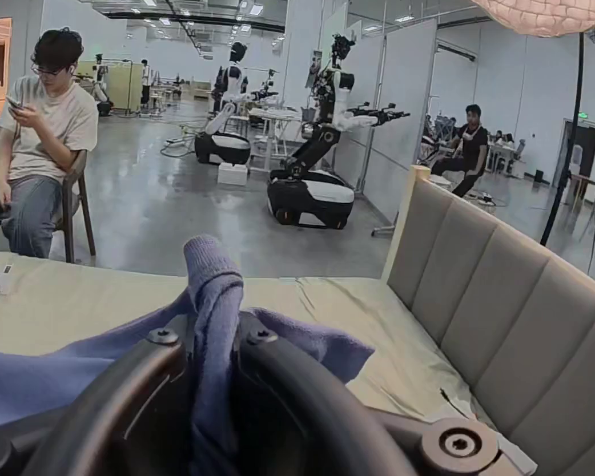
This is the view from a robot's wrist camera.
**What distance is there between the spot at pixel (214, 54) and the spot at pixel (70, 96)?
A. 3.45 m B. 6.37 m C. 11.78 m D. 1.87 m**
B

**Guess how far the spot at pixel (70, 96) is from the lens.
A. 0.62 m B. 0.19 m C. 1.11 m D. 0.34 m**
C

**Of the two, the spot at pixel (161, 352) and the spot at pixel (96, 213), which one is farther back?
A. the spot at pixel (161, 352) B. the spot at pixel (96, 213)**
B

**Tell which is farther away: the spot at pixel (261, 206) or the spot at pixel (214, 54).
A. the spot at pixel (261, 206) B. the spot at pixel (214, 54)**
B

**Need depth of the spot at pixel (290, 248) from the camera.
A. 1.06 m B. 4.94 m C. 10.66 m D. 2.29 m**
D

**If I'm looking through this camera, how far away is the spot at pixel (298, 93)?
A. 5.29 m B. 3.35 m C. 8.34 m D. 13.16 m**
A

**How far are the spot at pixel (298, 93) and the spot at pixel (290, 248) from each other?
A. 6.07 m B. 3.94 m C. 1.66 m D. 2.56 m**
B

